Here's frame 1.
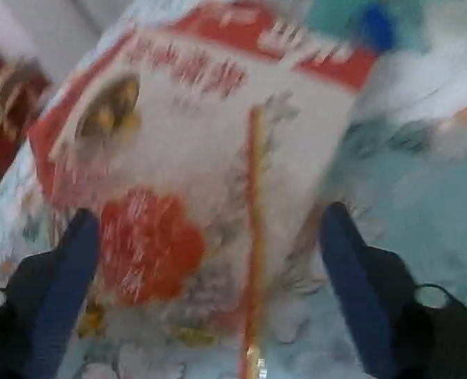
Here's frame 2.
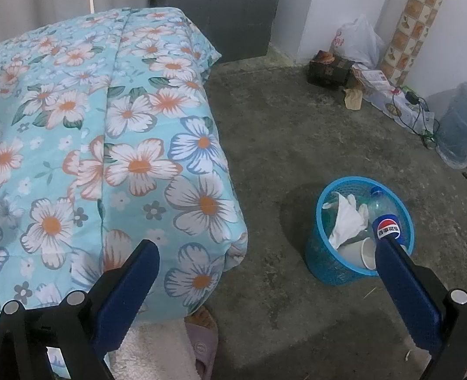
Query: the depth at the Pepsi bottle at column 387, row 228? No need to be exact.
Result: 47 cm
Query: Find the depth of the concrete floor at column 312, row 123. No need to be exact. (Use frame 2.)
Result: 103 cm
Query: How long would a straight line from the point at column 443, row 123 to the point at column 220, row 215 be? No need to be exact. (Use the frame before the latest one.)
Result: 13 cm
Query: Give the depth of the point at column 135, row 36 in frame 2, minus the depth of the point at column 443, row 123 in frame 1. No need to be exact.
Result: 17 cm
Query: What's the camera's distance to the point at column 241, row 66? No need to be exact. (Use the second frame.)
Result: 125 cm
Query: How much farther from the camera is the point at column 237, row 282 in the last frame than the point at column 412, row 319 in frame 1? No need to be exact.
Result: 59 cm
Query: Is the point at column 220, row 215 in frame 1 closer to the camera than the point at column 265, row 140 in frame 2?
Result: Yep
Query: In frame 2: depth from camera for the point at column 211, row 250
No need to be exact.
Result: 21 cm
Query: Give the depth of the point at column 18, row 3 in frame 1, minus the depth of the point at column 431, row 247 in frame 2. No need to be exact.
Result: 45 cm
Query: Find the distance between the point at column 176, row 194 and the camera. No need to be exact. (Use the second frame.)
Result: 23 cm
